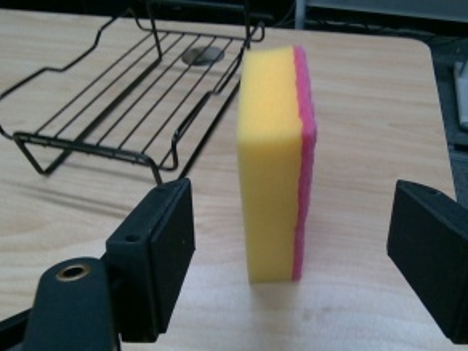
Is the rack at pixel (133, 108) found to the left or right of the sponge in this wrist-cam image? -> left
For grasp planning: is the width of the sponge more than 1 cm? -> Yes
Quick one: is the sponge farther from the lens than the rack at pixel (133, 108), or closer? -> closer
